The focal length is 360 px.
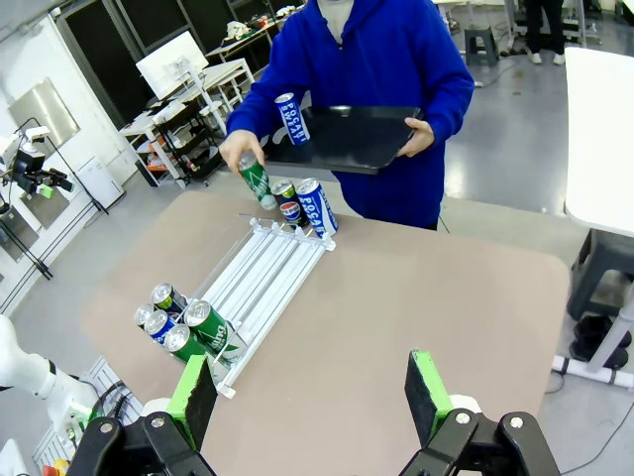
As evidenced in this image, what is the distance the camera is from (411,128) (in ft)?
2.269

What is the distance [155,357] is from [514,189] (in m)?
2.018

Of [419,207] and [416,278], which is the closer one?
[416,278]

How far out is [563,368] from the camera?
1.136 meters

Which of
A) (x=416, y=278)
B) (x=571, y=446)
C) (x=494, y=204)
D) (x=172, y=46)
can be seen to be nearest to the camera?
(x=416, y=278)

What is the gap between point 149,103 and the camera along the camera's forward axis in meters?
3.799

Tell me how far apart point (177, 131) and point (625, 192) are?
3.724 metres

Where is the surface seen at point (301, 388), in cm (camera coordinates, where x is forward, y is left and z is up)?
(56.8, 2.7, -23.2)

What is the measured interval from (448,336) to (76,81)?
4.661 metres

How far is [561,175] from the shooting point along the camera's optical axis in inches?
72.89

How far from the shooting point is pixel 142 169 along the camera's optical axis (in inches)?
144.67

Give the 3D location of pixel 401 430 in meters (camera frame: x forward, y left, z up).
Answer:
(0.467, -0.121, -0.264)

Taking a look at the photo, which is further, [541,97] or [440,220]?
[541,97]

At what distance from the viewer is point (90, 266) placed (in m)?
3.059

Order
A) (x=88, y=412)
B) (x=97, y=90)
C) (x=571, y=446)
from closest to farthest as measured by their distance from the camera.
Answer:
(x=88, y=412) → (x=571, y=446) → (x=97, y=90)

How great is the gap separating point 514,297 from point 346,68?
59.0cm

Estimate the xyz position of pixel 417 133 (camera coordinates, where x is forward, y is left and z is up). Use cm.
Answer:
(67.5, -19.8, 22.7)

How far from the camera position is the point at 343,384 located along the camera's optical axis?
54.9 cm

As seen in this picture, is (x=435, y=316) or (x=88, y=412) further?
(x=88, y=412)

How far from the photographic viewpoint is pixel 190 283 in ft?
2.799

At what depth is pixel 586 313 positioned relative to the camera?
1.233m

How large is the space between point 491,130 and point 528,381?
7.915ft

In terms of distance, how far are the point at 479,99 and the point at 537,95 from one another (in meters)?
0.534
